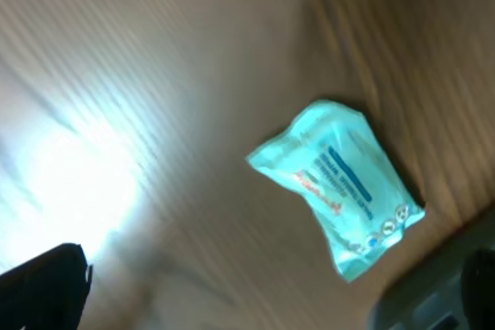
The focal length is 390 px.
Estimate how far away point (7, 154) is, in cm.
27.5
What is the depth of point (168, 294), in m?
0.316
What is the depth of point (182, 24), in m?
0.266
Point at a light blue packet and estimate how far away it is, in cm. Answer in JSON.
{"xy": [325, 160], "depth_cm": 26.9}
